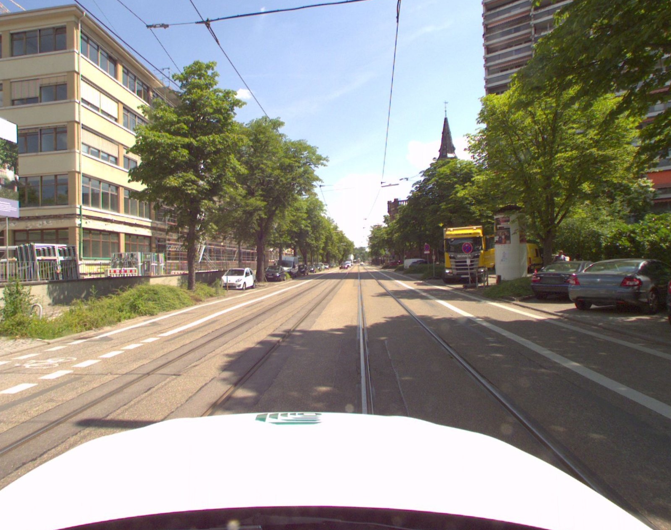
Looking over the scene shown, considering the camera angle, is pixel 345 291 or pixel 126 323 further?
pixel 345 291

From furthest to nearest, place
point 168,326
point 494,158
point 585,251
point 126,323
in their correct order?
1. point 585,251
2. point 494,158
3. point 126,323
4. point 168,326

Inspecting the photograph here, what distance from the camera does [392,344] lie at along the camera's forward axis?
7.71m

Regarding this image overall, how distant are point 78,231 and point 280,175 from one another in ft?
52.7

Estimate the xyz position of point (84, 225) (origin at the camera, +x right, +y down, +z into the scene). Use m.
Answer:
(-19.63, -3.01, 29.43)

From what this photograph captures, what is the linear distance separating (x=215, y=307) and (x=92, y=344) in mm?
6832

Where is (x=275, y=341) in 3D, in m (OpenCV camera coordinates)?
(-1.24, 1.50, 8.04)

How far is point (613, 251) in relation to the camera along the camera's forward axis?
75.1 feet

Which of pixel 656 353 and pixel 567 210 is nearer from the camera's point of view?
pixel 656 353

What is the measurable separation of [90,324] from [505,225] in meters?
20.6

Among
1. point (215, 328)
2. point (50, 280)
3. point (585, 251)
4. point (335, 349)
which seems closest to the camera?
point (335, 349)

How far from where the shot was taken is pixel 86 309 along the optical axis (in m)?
11.4

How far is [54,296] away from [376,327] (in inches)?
518

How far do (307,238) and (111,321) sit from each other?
48.4m

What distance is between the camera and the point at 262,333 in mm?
8964

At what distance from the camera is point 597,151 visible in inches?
663

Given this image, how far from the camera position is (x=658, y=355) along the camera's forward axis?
720cm

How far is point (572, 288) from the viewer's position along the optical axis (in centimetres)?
1269

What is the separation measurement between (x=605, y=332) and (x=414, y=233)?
179 ft

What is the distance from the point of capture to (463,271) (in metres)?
27.6

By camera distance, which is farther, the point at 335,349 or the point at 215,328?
the point at 215,328

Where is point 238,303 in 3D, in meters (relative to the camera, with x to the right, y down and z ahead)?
(-4.08, 1.56, 16.37)

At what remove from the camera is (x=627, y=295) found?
11.6 meters
